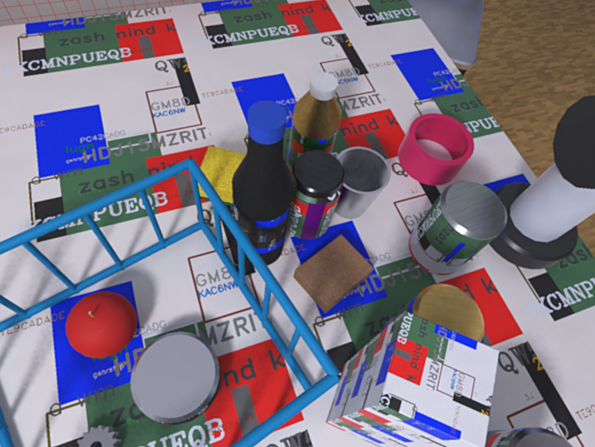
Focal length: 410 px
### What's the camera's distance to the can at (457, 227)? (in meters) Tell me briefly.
I'd say 0.434 meters.

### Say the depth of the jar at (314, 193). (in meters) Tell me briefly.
That's 0.435 meters.

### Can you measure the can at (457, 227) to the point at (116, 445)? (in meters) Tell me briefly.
Just about 0.402 meters.

